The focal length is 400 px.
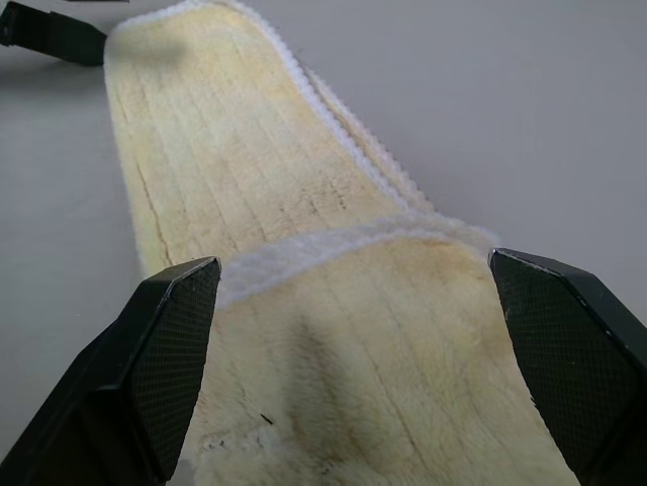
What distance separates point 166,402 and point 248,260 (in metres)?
0.08

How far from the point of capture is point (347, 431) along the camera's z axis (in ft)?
0.36

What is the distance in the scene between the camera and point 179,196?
0.597 feet

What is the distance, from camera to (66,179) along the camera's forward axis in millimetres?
201

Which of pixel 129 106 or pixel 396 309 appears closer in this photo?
pixel 396 309

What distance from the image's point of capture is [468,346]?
12.1 centimetres

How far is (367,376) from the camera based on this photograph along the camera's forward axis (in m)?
0.12

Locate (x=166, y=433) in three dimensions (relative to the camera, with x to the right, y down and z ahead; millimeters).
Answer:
(-26, 32, 67)

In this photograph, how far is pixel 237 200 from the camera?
0.577 feet

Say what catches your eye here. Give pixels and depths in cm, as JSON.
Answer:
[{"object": "whitish hem", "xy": [335, 244], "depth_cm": 15.0}]

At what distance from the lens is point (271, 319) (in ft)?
0.44

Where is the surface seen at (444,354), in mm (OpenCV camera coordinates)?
(38, 34, 121)

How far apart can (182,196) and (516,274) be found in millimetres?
143

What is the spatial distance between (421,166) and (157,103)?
15.3cm

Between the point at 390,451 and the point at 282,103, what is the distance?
179mm

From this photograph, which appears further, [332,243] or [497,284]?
[332,243]

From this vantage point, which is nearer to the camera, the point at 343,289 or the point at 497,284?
the point at 497,284

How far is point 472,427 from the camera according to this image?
10.9cm
